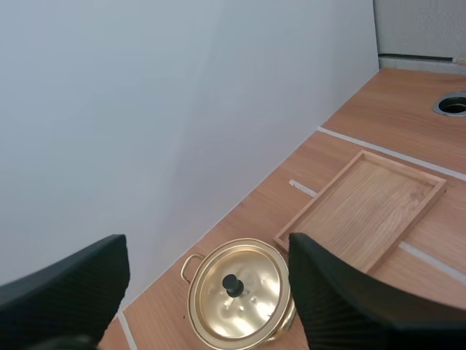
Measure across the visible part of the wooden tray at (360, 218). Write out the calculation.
True size ~ 16.4 cm
Edges: (330, 183), (396, 246)
Size in the image = sqrt((396 - 330)**2 + (246 - 183)**2) = 91 px
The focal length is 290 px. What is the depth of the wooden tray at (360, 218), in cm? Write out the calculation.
Distance = focal length * true size / size in the image = 290 * 16.4 / 91 = 52.3 cm
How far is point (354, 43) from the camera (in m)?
0.670
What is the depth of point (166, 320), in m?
0.529
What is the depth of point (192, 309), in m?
0.441
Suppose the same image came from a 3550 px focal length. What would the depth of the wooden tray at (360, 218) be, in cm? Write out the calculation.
Distance = focal length * true size / size in the image = 3550 * 16.4 / 91 = 639.8 cm
